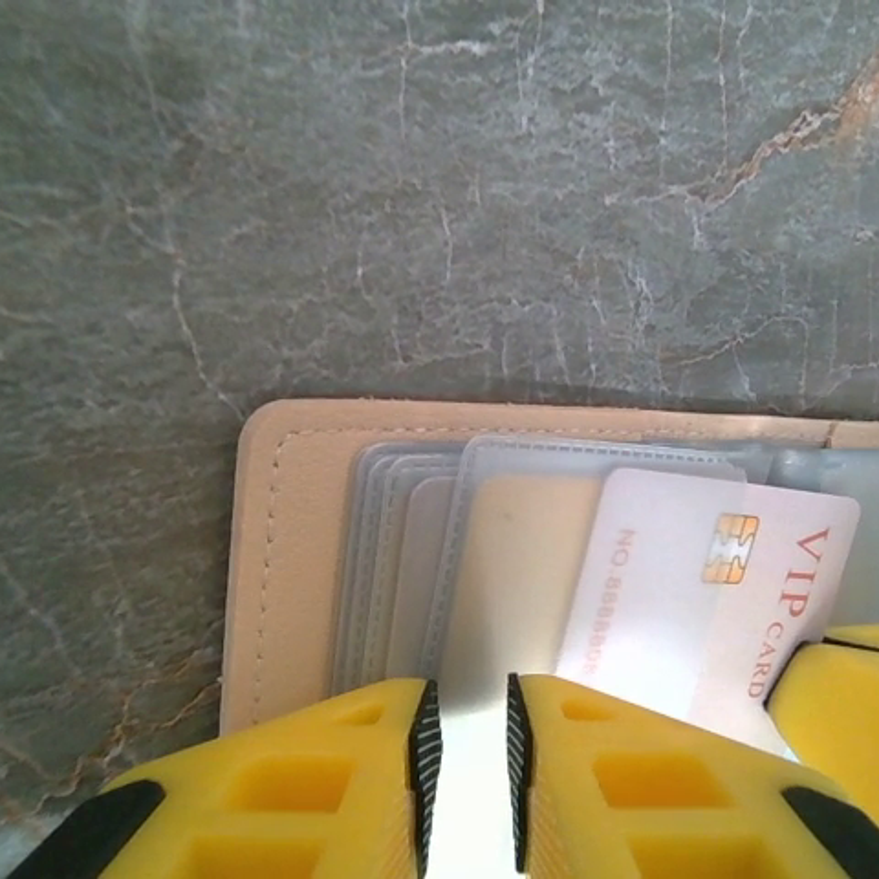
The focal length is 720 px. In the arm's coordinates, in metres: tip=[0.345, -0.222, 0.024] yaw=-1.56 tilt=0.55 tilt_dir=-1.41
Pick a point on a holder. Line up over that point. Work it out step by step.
Holder: at (295, 550)
Where the gripper would land: (443, 678)
Error right in the picture ≈ -0.017 m
Error up in the picture ≈ 0.024 m
Picture right, in the arm's axes = (cos(yaw), sin(yaw)) = (cos(-1.56), sin(-1.56)) = (0.011, -1.000)
Picture up, in the arm's axes = (-sin(yaw), cos(yaw)) = (1.000, 0.011)
Move = error right × picture right + error up × picture up = -0.017 × (0.011, -1.000) + 0.024 × (1.000, 0.011) = (0.024, 0.017) m
Target = tip + move = (0.345, -0.222) + (0.024, 0.017) = (0.369, -0.205) m
Distance to move = √(0.024² + 0.017²) = 0.029 m
Lined up already (within 0.02 m)? 0.029 ≥ 0.02, so no
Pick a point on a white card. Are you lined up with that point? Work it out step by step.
White card: at (698, 575)
Where the gripper would land: (443, 678)
Error right in the picture ≈ 0.045 m
Error up in the picture ≈ 0.004 m
Picture right, in the arm's axes = (cos(yaw), sin(yaw)) = (cos(-1.56), sin(-1.56)) = (0.011, -1.000)
Picture up, in the arm's axes = (-sin(yaw), cos(yaw)) = (1.000, 0.011)
Move = error right × picture right + error up × picture up = 0.045 × (0.011, -1.000) + 0.004 × (1.000, 0.011) = (0.004, -0.045) m
Target = tip + move = (0.345, -0.222) + (0.004, -0.045) = (0.349, -0.267) m
Distance to move = √(0.004² + (-0.045)²) = 0.045 m
Lined up (within 0.02 m)? 0.045 ≥ 0.02, so no
